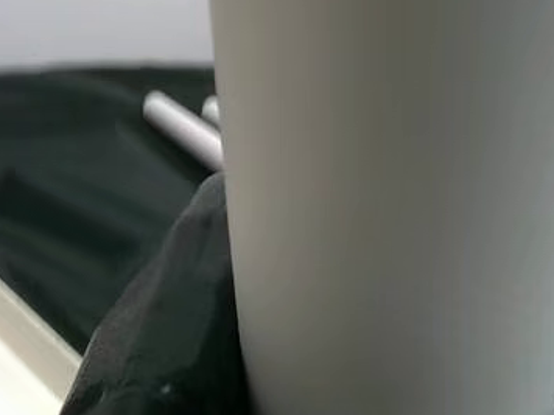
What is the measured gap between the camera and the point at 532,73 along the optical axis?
0.046m

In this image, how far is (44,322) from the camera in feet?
1.208

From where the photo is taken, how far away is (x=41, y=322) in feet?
1.207

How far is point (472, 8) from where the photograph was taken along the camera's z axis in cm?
4.3

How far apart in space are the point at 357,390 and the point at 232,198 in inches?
0.78

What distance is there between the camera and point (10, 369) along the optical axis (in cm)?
35.4

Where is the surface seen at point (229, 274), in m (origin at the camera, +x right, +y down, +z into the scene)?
(-0.005, 0.007, 0.066)

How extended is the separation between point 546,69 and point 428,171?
1.2cm

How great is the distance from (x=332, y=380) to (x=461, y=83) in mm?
27

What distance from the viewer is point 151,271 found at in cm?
6.9

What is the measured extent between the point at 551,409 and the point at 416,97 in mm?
34

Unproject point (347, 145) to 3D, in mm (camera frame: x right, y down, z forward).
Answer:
(6, -5, 52)

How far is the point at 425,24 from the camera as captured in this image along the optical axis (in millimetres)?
44

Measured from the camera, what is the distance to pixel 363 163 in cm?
5.2

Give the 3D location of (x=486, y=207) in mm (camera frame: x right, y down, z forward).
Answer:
(17, 0, 52)

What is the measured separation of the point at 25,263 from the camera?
45.7cm

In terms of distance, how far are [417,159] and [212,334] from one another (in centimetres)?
2.5

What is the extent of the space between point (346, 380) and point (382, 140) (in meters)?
0.021
